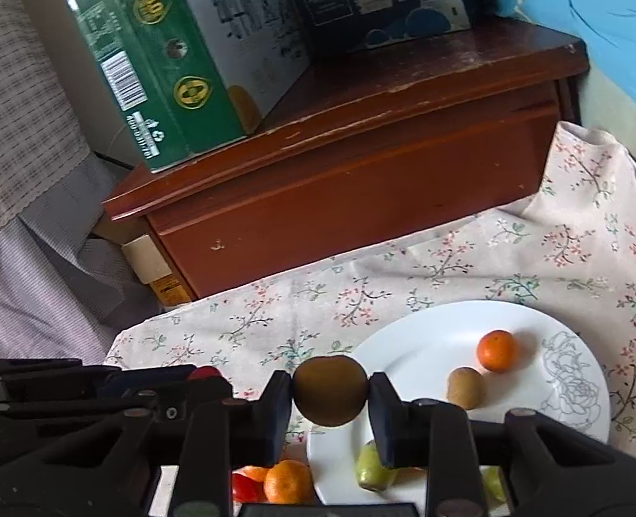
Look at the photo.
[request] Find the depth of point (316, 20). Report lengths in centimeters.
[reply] 56.3 cm
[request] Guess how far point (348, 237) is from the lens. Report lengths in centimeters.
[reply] 45.0 cm
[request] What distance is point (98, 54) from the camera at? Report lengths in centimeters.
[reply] 34.4 cm
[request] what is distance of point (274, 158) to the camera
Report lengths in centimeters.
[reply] 38.4 cm
